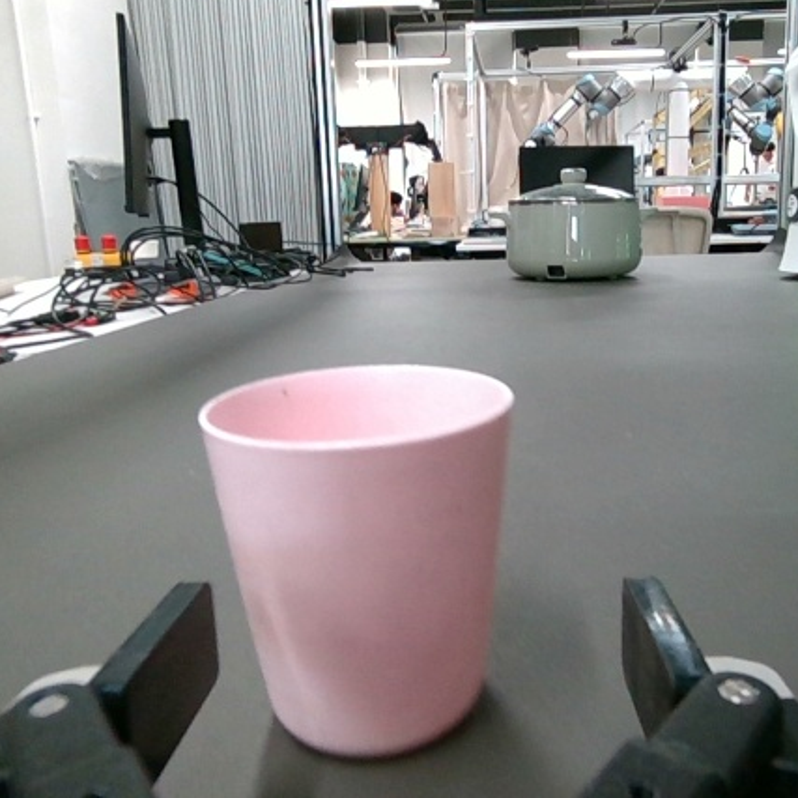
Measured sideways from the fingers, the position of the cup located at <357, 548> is 1.3 cm left.
